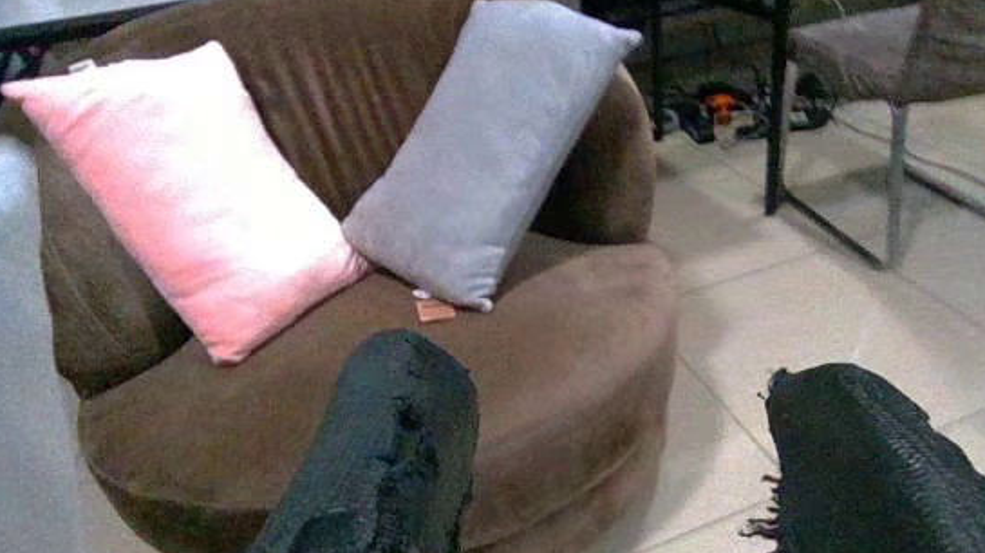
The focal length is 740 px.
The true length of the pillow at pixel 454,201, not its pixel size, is 38.6 centimeters.
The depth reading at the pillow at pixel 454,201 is 88.5 centimeters.
